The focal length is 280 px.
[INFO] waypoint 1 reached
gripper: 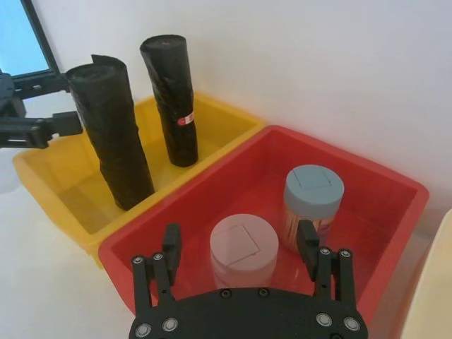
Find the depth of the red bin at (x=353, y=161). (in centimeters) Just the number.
27.8
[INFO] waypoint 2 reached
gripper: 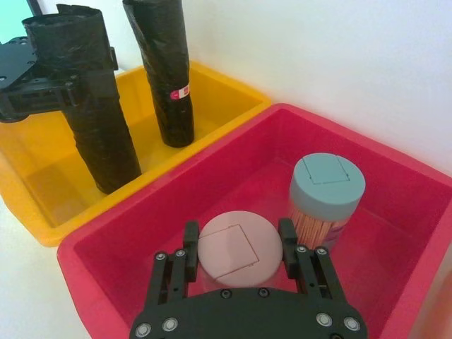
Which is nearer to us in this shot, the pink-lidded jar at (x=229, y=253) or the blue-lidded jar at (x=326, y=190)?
pink-lidded jar
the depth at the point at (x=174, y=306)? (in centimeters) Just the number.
10.1
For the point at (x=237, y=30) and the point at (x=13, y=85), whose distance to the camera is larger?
point at (x=237, y=30)
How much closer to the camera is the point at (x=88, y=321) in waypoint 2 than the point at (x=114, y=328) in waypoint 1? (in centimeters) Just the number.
9.2
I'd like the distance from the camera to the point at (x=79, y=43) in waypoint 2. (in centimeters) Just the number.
17.7
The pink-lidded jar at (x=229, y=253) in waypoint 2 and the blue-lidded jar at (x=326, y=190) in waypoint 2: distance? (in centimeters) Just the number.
7.8
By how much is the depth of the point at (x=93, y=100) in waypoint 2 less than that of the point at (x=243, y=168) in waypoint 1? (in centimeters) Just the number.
10.4
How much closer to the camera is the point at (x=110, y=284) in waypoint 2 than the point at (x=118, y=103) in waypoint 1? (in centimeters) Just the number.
3.2
